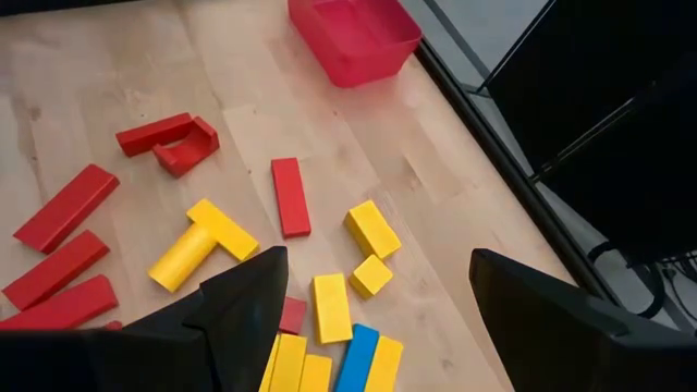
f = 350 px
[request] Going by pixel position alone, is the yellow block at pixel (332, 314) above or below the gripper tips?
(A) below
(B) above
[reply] (A) below
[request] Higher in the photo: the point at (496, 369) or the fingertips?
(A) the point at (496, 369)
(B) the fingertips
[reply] (B) the fingertips
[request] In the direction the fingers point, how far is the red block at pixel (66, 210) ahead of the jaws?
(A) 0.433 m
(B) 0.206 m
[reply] (B) 0.206 m
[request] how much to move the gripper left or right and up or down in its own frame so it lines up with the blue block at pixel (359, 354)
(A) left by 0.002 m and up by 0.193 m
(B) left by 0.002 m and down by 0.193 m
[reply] (B) left by 0.002 m and down by 0.193 m
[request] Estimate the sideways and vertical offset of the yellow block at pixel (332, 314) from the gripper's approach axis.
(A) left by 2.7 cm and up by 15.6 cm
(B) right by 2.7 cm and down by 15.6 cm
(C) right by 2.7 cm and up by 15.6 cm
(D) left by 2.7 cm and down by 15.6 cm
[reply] (D) left by 2.7 cm and down by 15.6 cm
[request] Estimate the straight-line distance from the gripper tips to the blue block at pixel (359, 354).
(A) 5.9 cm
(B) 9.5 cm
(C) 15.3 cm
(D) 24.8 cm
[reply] (D) 24.8 cm
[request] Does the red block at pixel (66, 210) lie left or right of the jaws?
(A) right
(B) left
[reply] (B) left
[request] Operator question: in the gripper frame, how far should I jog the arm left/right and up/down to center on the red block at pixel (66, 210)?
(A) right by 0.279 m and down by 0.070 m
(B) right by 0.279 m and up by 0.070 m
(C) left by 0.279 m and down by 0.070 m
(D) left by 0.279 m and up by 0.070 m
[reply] (C) left by 0.279 m and down by 0.070 m
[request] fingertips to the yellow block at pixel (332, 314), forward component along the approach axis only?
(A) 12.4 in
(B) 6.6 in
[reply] (B) 6.6 in
